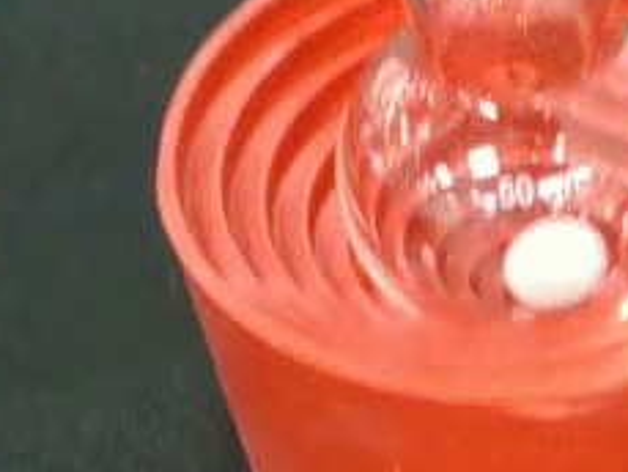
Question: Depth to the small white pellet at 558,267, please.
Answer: 20.5 centimeters

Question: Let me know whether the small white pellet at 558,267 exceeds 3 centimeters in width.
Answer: no

